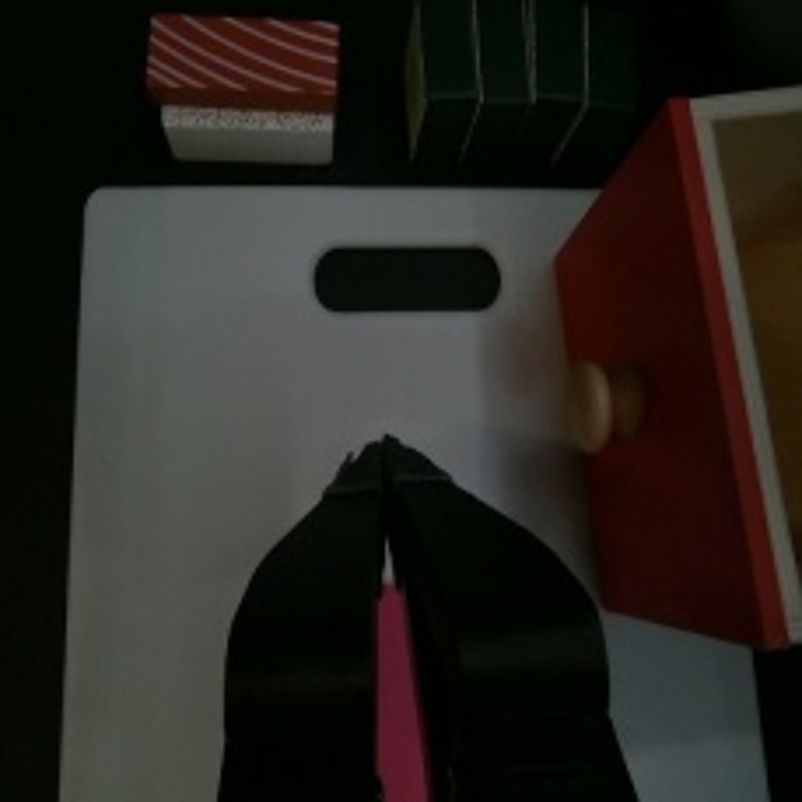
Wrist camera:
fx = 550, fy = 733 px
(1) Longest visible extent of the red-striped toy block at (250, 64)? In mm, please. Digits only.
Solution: 72
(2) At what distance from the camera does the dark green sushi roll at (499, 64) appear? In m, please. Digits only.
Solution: 0.215
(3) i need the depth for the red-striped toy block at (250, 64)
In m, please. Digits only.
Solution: 0.213
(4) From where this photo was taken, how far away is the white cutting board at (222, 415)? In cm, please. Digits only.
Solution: 22.1
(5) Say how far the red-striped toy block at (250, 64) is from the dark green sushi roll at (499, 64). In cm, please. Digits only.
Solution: 9.8
